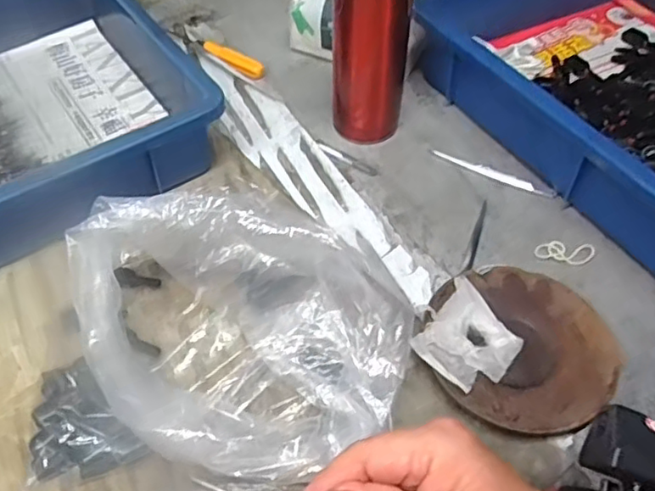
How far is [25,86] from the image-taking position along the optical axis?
22.13 inches

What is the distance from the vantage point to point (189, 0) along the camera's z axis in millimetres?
675

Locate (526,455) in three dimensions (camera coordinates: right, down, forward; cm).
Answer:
(11.5, 12.2, 35.9)

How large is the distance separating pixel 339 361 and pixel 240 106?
0.939ft

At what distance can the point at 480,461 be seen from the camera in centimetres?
25.6

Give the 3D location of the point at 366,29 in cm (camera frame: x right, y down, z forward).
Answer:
(2.9, -16.5, 46.7)

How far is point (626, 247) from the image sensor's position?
452 millimetres

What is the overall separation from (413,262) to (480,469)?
214 millimetres

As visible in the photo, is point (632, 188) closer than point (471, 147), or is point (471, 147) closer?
point (632, 188)

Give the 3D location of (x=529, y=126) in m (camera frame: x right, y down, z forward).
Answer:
(0.154, -0.091, 0.476)

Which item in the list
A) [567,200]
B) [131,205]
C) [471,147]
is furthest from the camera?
[471,147]

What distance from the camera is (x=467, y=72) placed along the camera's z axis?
0.516m

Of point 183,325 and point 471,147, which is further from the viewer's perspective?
point 471,147

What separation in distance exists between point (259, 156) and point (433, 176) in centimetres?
14.8

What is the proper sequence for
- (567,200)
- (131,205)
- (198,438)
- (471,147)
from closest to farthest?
(198,438) < (131,205) < (567,200) < (471,147)

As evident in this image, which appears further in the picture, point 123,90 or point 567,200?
point 123,90

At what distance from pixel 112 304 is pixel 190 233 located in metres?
0.061

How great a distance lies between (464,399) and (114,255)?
0.230m

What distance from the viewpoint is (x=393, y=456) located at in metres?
0.261

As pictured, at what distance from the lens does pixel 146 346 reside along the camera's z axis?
1.307ft

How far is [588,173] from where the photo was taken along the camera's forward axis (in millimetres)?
437

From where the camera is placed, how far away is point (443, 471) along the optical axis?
254mm
